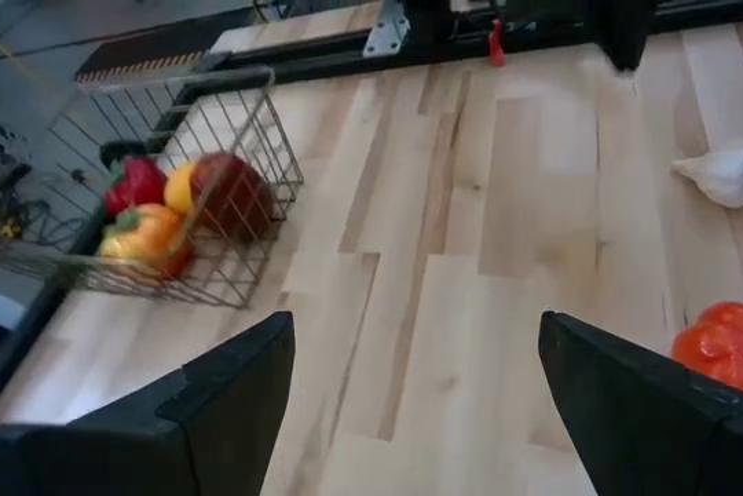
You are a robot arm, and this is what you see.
If I tell the robot to shift its gripper leftward in the camera frame, will that help it reach the garlic bulb at pixel (734, 172)?
no
If the robot grabbed at the view's centre and missed the garlic bulb at pixel (734, 172), which way should the next attempt move, left or right?
right
